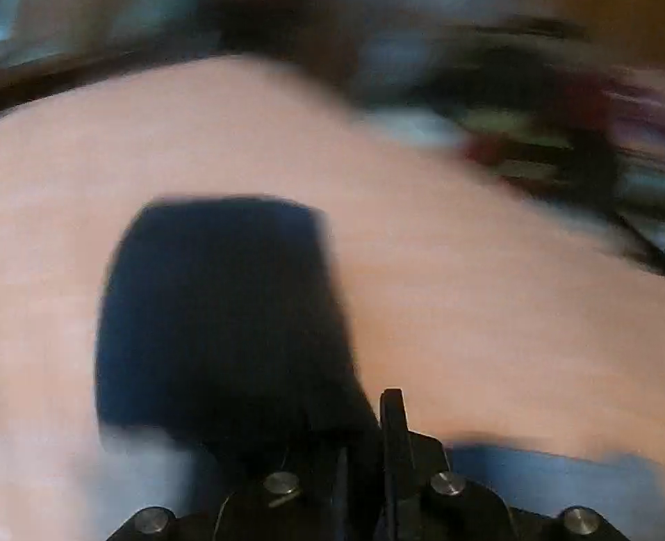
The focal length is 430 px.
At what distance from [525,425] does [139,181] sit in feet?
1.448

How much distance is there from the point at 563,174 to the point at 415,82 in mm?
641

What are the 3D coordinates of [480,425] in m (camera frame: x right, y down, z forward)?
(0.124, 0.130, 0.332)

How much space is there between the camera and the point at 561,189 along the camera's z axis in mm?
1399

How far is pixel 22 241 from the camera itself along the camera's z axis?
0.263 metres

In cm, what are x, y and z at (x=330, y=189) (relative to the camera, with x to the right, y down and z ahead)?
(-0.4, -11.1, 58.6)

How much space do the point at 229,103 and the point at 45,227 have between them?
49.7 centimetres

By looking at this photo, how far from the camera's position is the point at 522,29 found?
1.456 m

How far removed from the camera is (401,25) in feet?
5.723

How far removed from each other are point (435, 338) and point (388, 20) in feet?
5.933

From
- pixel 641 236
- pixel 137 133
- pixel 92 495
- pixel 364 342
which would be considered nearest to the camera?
pixel 92 495

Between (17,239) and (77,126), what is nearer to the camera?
(17,239)

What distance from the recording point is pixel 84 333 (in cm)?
23.6

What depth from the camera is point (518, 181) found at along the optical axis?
1.534 meters

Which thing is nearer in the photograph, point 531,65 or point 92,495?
point 92,495

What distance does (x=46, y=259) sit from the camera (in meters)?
0.263

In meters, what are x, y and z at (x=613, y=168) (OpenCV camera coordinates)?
(1.044, -0.403, 1.346)

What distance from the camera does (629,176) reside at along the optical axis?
1363 mm

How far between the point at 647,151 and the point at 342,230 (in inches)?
65.96

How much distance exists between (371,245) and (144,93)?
16.83 inches

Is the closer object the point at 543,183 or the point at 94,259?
the point at 94,259

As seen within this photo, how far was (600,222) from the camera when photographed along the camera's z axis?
4.640 feet

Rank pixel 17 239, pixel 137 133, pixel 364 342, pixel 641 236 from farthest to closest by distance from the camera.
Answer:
1. pixel 641 236
2. pixel 137 133
3. pixel 364 342
4. pixel 17 239
